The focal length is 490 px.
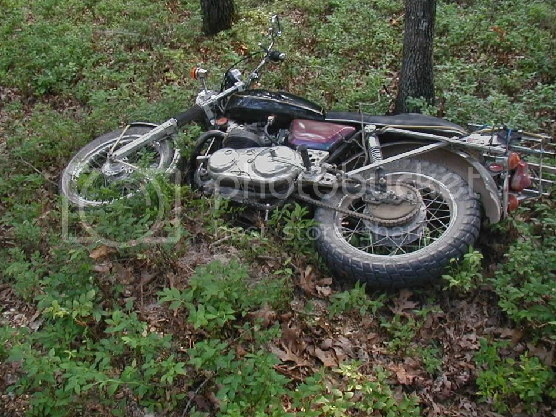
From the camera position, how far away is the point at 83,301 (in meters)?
3.44

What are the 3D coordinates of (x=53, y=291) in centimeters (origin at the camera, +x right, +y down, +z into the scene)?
(-165, 61, 362)

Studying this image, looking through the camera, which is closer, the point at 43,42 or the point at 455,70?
the point at 455,70

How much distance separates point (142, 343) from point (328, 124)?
93.5 inches

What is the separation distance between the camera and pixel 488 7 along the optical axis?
6841 millimetres

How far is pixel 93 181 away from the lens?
477 cm

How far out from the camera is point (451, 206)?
383 centimetres

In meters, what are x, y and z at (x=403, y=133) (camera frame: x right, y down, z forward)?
(1.04, -0.62, 4.07)

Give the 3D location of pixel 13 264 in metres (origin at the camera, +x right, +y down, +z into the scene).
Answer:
(-2.11, 0.44, 3.95)

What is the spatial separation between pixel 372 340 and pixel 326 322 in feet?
1.16

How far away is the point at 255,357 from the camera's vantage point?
10.2 ft

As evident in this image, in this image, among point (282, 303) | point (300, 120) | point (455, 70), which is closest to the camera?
point (282, 303)

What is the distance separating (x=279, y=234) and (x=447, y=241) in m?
1.40

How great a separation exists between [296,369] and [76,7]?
24.5 ft

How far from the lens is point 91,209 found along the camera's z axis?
179 inches

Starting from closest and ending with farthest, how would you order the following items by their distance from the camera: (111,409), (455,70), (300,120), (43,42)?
(111,409) < (300,120) < (455,70) < (43,42)

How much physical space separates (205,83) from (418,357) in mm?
3240

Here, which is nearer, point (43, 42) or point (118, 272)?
point (118, 272)

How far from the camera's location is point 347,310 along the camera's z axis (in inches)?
147

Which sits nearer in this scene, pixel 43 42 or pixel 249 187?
pixel 249 187

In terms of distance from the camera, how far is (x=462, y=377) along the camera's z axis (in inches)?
131

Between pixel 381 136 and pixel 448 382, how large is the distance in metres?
2.06

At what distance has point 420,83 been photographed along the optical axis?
514 cm
